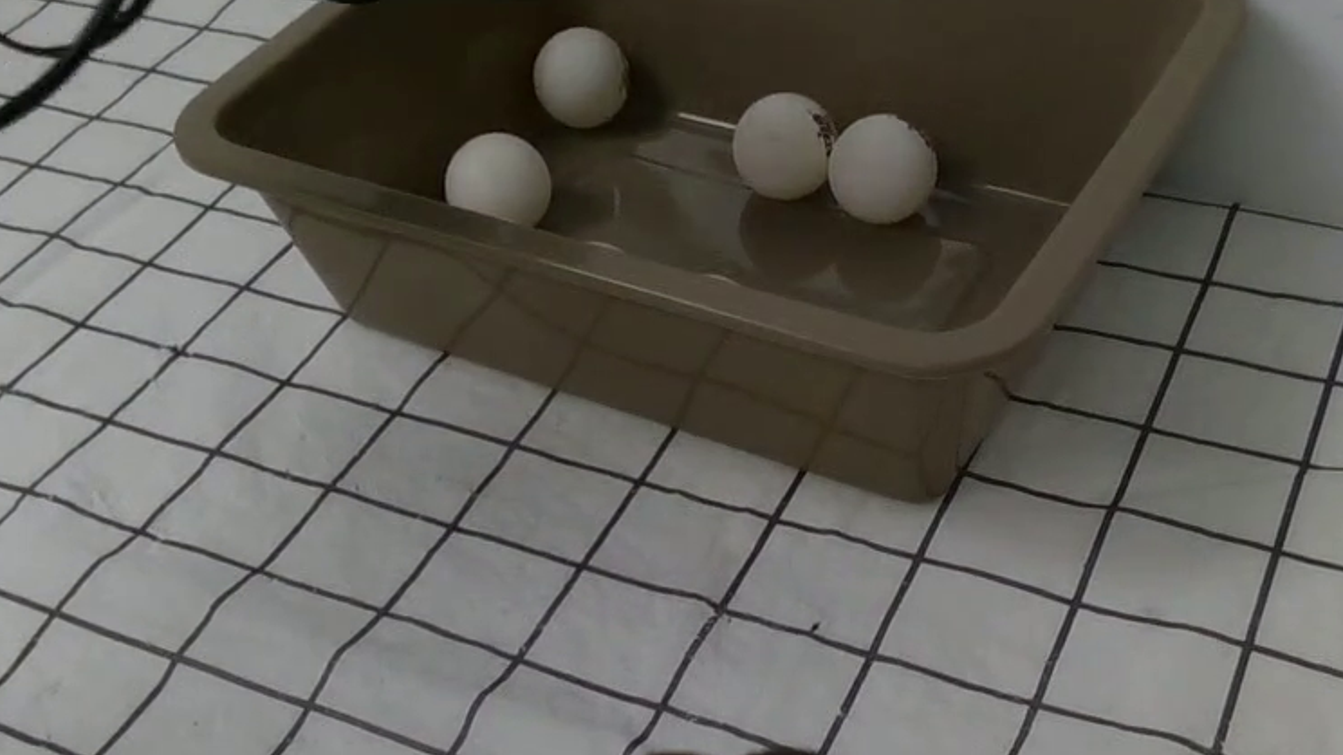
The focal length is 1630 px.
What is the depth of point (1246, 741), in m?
0.444
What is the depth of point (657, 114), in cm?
70.2
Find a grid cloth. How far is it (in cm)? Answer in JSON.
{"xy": [105, 636], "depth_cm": 51.9}
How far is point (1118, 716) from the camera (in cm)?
45.5
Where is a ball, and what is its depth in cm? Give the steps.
Location: (787, 130)
Endpoints: (770, 197), (795, 94)
Apparent span = √((795 - 770)² + (197 - 94)²) = 106 px
True span ≈ 4.0 cm
Depth = focal length × true span / apparent span = 1630 × 4.0 / 106 = 61.5 cm
